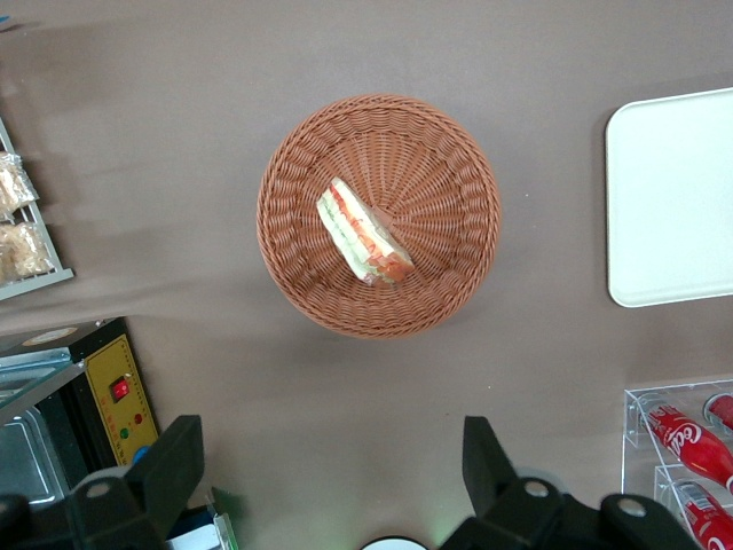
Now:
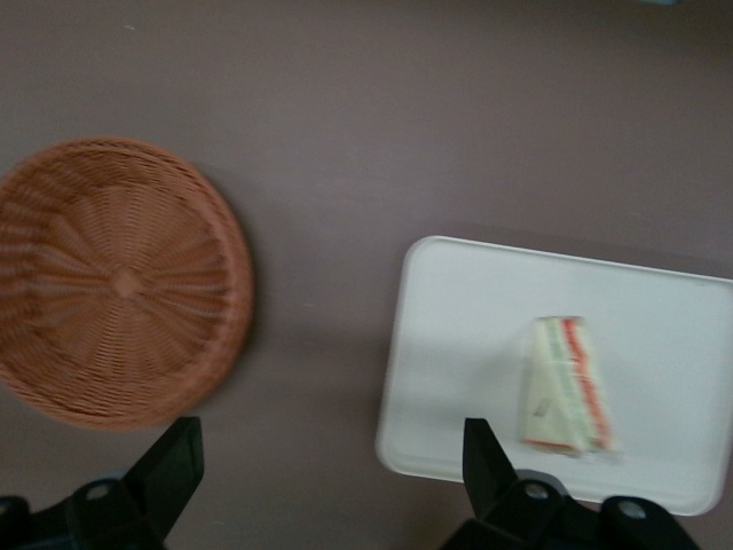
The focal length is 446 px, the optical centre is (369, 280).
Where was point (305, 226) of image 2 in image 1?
[511, 128]
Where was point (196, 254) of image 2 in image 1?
[430, 178]
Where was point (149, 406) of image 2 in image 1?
[432, 308]
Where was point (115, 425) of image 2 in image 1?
[414, 329]
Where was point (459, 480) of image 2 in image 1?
[679, 301]
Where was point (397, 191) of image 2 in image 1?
[586, 73]
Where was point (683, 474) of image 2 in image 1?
out of view
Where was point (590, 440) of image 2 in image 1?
out of view
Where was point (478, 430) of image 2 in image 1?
on the gripper
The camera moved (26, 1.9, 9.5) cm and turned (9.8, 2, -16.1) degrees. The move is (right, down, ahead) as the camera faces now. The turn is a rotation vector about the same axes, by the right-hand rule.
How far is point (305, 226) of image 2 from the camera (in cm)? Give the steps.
In image 1: (511, 128)
Lens distortion: small
With the camera's turn undone = (511, 128) rotated by (-9.8, -2, 16.1) degrees = (514, 250)
Parallax in x = 514 - 305 = 209 px
Pixels from centre = 514 - 369 = 145 px
Depth = (focal length × move right - pixels from centre × move ahead) / parallax = (446 × 26 - 145 × 9.5) / 209 = (11596 - 1377.5) / 209 = 10218.5 / 209 = 48.9 cm
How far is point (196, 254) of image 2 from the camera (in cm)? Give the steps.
In image 1: (430, 178)
Lens distortion: small
With the camera's turn undone = (430, 178) rotated by (-9.8, -2, 16.1) degrees = (428, 273)
Parallax in x = 428 - 196 = 232 px
Pixels from centre = 428 - 369 = 59 px
Depth = (focal length × move right - pixels from centre × move ahead) / parallax = (446 × 26 - 59 × 9.5) / 232 = (11596 - 560.5) / 232 = 11035.5 / 232 = 47.6 cm
